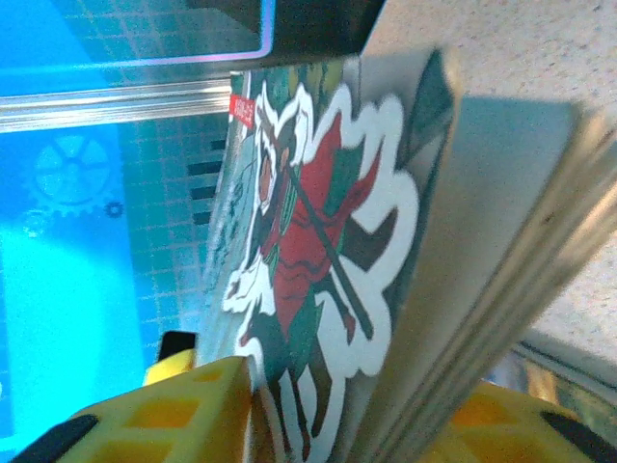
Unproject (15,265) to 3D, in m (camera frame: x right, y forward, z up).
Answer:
(-0.463, 0.588, -0.048)

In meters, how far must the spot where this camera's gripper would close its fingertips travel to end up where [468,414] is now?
0.036

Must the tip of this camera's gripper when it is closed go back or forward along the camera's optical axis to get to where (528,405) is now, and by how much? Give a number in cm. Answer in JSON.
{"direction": "back", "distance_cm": 2.8}

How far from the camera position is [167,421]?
0.072 meters

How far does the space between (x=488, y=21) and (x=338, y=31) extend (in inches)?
12.17

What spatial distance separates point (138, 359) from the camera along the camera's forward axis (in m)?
0.595

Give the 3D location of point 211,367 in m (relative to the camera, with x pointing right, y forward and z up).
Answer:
(-0.022, 0.083, -0.029)

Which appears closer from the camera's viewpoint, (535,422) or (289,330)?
(535,422)

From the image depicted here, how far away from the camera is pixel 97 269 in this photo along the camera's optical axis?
60.5 cm

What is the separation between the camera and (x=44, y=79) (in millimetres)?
562

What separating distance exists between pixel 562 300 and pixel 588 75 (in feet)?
0.492

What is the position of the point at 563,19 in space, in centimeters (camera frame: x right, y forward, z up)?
(16.0, 23.6, 13.6)

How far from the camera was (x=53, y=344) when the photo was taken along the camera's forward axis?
0.580 m

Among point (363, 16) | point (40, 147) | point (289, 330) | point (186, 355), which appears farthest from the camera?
point (40, 147)

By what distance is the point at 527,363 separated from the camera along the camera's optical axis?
288 mm

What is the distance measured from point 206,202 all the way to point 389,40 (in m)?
0.375

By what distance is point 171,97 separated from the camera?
62.9cm

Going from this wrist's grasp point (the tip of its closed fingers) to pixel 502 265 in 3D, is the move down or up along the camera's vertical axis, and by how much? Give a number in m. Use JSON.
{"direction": "up", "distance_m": 0.031}

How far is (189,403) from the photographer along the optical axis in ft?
0.230

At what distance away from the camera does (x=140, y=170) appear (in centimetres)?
63.4

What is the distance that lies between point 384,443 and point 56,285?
678 millimetres

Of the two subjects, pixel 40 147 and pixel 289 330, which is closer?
pixel 289 330

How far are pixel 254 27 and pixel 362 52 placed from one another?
0.177 m

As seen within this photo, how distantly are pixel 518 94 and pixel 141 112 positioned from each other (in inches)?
22.43

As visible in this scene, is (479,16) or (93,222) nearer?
(479,16)

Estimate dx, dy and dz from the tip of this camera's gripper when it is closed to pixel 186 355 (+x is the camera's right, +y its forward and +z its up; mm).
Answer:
(-64, 97, -26)

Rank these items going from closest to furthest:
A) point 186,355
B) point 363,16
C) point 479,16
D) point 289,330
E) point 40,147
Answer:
point 289,330 → point 186,355 → point 479,16 → point 363,16 → point 40,147
